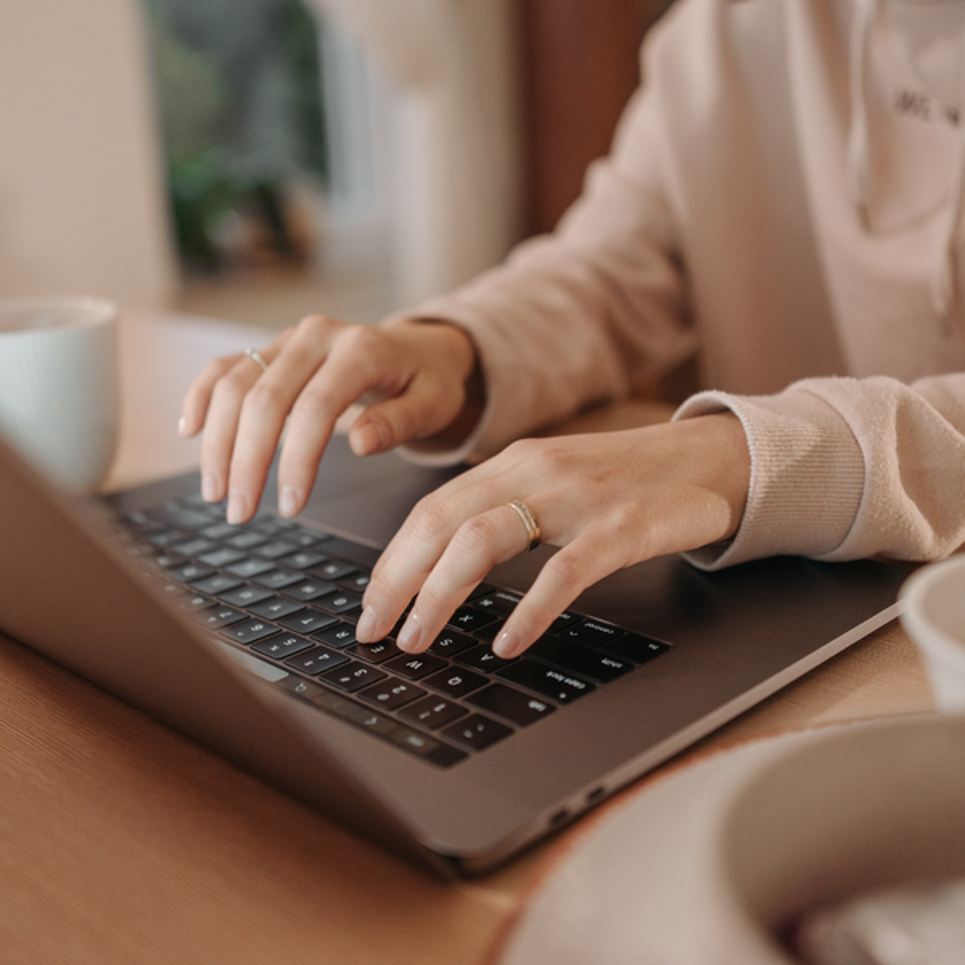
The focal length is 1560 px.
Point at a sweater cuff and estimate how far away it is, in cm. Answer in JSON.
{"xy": [788, 476], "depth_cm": 63.8}
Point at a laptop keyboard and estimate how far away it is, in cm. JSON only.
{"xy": [344, 674], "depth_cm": 56.6}
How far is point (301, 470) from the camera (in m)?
0.71
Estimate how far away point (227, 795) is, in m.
0.52
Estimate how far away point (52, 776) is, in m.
0.54
